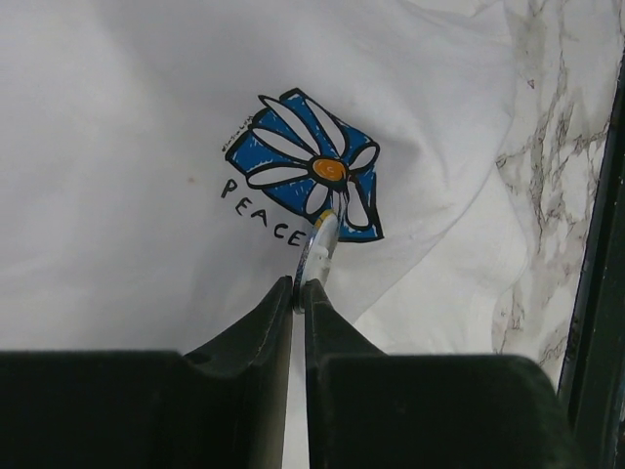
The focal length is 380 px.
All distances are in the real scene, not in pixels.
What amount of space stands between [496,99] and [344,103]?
0.242 ft

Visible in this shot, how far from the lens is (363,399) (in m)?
0.032

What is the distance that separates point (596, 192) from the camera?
327 mm

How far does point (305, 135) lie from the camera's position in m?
0.155

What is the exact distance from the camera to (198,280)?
6.96 inches

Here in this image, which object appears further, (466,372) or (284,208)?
(284,208)

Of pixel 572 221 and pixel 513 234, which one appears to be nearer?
pixel 513 234

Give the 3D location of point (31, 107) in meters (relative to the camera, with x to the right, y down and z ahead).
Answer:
(-0.109, -0.050, 0.146)

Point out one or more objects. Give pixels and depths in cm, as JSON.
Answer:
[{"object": "brooch", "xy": [319, 243], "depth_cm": 15.4}, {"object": "printed flower", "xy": [311, 167], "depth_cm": 17.0}]

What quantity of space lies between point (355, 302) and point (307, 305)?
5.5cm

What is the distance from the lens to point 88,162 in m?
0.155

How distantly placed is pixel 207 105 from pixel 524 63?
24.1 cm

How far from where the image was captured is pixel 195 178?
0.573ft

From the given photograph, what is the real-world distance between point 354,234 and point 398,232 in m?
0.018

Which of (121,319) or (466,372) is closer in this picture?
(466,372)

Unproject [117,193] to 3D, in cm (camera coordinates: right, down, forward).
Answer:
(-8.3, -1.9, 16.0)

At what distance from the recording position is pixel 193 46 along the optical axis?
0.164 meters

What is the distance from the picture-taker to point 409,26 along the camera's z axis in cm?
16.5
